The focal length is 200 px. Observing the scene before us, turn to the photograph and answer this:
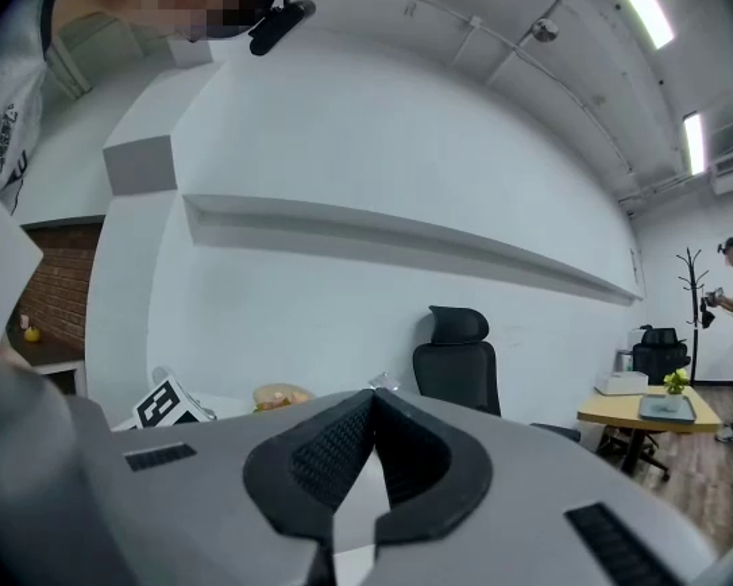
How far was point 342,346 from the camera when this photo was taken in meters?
0.812

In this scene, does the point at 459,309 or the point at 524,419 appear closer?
the point at 459,309

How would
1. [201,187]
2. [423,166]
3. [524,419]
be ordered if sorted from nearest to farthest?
[201,187]
[423,166]
[524,419]

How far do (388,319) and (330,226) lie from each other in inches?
18.66

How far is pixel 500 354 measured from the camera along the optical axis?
3.250ft

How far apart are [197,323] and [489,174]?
1.573 meters

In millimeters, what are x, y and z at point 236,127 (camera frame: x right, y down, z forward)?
(-563, -705, 648)

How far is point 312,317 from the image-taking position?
797mm

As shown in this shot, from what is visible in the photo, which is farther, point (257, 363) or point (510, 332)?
point (510, 332)

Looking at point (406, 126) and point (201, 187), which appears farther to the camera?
point (406, 126)

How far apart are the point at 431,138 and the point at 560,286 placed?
1.437m

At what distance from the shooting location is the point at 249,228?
2.534 feet

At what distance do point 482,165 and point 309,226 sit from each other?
3.211 ft

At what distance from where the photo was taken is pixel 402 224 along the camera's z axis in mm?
819

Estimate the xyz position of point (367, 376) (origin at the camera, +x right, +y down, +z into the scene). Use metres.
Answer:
(0.004, 0.349, 0.822)

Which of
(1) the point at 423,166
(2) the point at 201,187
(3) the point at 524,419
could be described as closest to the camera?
(2) the point at 201,187

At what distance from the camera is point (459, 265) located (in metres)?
0.982

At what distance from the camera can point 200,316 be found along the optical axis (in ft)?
2.277

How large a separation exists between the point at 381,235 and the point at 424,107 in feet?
2.728

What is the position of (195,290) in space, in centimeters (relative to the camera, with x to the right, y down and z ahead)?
(-69.9, -0.7, 69.8)

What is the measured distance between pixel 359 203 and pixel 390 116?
1.858ft

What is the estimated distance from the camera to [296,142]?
0.697 m

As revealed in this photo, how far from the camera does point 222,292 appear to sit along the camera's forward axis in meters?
0.725
